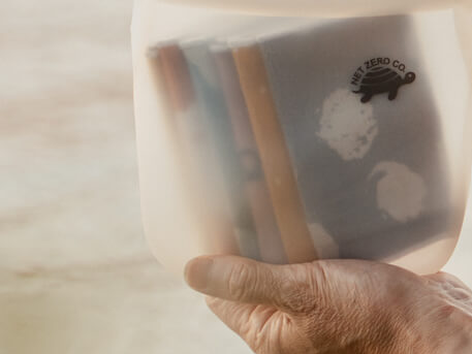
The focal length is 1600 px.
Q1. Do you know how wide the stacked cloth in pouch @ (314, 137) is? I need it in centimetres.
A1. 13.5 cm

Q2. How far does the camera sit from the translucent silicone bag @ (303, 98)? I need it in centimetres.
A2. 80.4 cm

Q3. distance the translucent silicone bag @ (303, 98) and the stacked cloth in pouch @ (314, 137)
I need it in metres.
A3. 0.021 m

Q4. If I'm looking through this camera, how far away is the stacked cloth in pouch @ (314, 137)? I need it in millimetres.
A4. 808 mm

